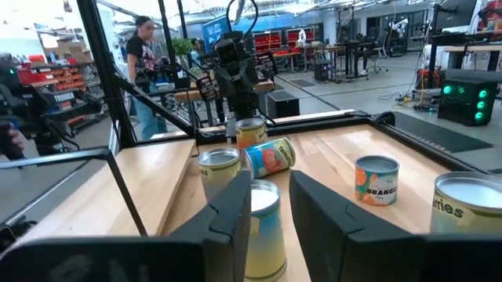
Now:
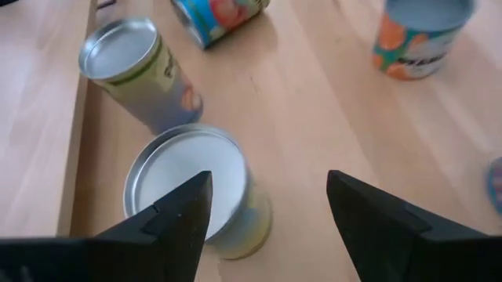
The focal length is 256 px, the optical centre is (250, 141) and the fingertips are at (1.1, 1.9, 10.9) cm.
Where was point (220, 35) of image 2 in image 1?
[264, 174]
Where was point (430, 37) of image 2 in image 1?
[378, 176]
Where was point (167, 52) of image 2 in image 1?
[240, 165]
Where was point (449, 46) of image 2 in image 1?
[393, 185]
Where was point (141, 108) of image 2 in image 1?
[217, 188]
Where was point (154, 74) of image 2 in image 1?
[232, 170]
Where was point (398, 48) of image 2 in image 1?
[365, 183]
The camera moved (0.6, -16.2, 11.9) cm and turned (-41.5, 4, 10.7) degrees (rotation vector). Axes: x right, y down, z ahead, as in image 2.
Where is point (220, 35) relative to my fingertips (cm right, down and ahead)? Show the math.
Same point in image 1: (264, 174)
Lens distortion: small
Without the rotation = (264, 174) rotated by (41.5, -4, -10.7) degrees = (233, -34)
Shift in y = -34 - 35 = -69 px
Pixels from centre = -34 - 141 = -175 px
Depth = (focal length * move down - pixels from centre * move ahead) / shift = (256 * (-16.2) - (-175) * 11.9) / (-69) = (-4147.2 - (-2082.5)) / (-69) = -2064.7 / (-69) = 29.9 cm
Right of the camera = (x - centre x) * depth / focal length = (220 - 250) * 29.9 / 256 = -3.5 cm
Down from the camera = (y - centre y) * depth / focal length = (35 - 141) * 29.9 / 256 = -12.4 cm
From the fingertips = (right, down, depth) - fingertips = (-3.5, -12.4, 29.9) - (1.1, 1.9, 10.9) = (-4.6, -14.3, 19.0) cm
Between the fingers? no
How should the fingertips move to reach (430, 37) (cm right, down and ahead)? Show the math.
Same point in image 1: (378, 176)
Lens distortion: small
Without the rotation = (378, 176) rotated by (41.5, -4, -10.7) degrees = (367, -57)
Shift in y = -57 - 37 = -94 px
Pixels from centre = -57 - 141 = -198 px
Depth = (focal length * move down - pixels from centre * move ahead) / shift = (256 * (-16.2) - (-198) * 11.9) / (-94) = (-4147.2 - (-2356.2)) / (-94) = -1791 / (-94) = 19.1 cm
Right of the camera: about 13.7 cm
Down from the camera: about -7.8 cm
From the fingertips = (right, down, depth) - fingertips = (13.7, -7.8, 19.1) - (1.1, 1.9, 10.9) = (12.6, -9.7, 8.2) cm
Between the fingers? no
